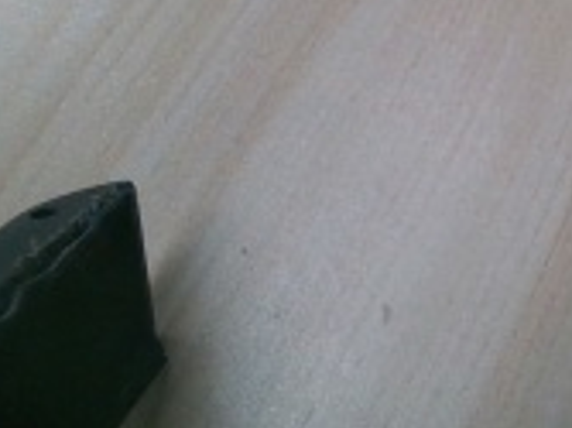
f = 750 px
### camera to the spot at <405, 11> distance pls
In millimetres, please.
120

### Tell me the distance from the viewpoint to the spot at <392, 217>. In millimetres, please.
107

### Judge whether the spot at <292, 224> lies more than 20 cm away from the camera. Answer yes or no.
No

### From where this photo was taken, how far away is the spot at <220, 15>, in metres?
0.126

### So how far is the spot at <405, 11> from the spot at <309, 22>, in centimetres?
1.6

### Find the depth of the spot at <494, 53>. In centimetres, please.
11.4

